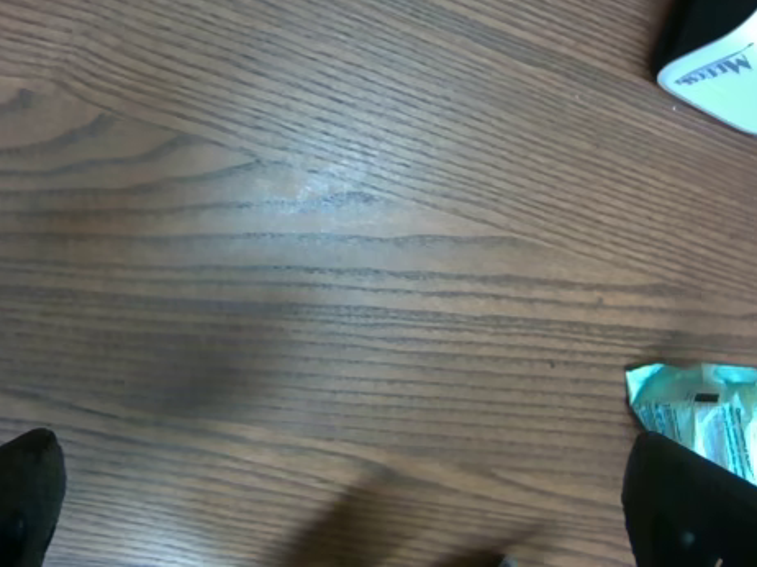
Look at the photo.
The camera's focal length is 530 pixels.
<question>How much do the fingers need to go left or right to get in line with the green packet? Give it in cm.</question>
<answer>Just about 18.3 cm right.</answer>
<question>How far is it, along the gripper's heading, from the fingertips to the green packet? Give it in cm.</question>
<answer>The green packet is 12.6 cm ahead.</answer>
